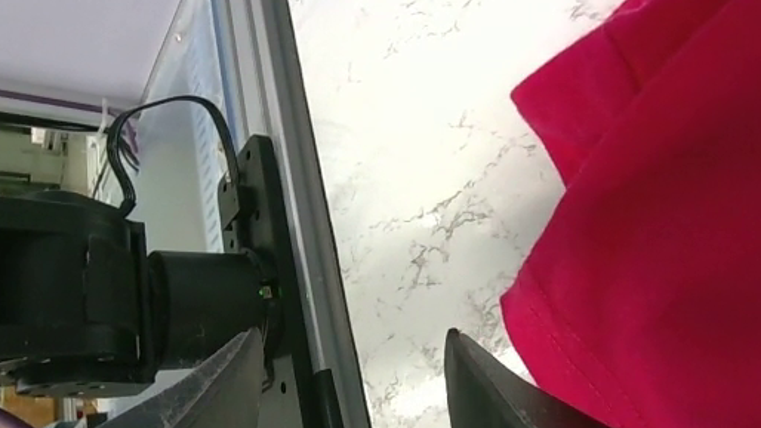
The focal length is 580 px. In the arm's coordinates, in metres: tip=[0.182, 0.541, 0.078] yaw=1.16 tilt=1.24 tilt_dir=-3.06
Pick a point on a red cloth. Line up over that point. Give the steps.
Red cloth: at (669, 304)
Spot straight below the gripper: (505, 343)
Offset right in the picture: about 0.052 m
Offset up in the picture: about 0.010 m
Picture right, in the arm's axes = (cos(yaw), sin(yaw)) = (cos(1.16), sin(1.16)) = (0.399, 0.917)
Picture up, in the arm's axes = (-sin(yaw), cos(yaw)) = (-0.917, 0.399)
Move = offset right * picture right + offset up * picture up = 0.052 * (0.399, 0.917) + 0.010 * (-0.917, 0.399) = (0.012, 0.052) m
Goal = tip + move = (0.182, 0.541) + (0.012, 0.052) = (0.194, 0.593) m
Length of the move = sqrt(0.012^2 + 0.052^2) = 0.053 m
Lined up before the move (within 0.02 m)? 0.053 >= 0.02, so no
